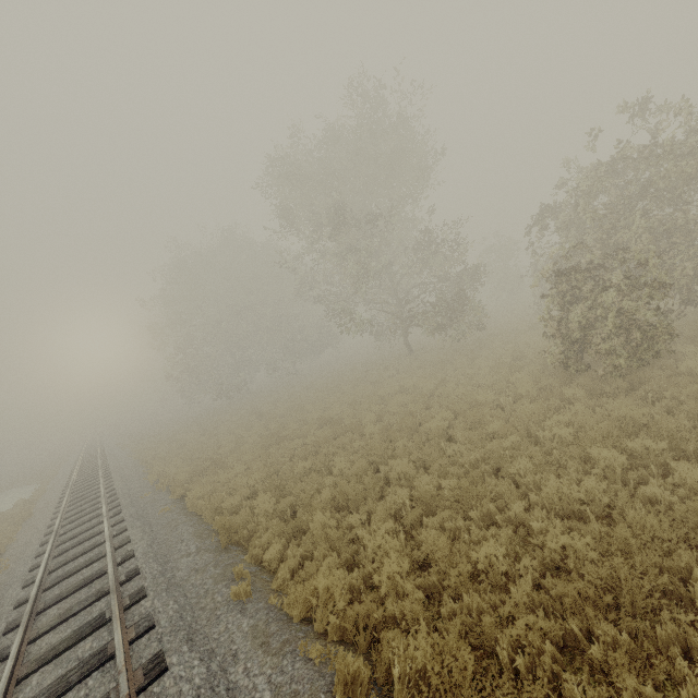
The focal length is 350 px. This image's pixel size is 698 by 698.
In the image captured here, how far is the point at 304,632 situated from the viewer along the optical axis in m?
5.01

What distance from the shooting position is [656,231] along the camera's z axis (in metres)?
12.1

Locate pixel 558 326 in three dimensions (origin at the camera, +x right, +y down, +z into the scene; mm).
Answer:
(6641, -707, 11039)

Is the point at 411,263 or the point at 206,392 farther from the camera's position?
the point at 206,392

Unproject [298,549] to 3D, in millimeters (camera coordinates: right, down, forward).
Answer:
(-1049, 4140, 7219)

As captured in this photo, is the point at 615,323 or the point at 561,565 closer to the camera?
the point at 561,565

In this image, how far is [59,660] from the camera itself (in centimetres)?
590

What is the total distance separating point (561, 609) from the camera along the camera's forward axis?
4355 millimetres

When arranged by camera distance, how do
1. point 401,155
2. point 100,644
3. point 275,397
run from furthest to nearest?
point 275,397
point 401,155
point 100,644

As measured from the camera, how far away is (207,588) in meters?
6.63

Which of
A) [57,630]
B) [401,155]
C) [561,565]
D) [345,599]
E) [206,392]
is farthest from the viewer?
[206,392]

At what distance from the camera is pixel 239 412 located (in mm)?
28547

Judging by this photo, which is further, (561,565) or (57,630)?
(57,630)

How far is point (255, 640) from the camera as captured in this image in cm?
501

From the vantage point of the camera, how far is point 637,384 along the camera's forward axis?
8977 millimetres

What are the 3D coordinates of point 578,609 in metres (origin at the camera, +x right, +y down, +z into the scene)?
(2.66, 3.02, 4.05)

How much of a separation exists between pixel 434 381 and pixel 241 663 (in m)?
13.2

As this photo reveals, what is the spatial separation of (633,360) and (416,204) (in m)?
16.5

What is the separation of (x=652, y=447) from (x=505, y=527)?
2906 millimetres

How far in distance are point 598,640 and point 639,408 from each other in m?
5.77
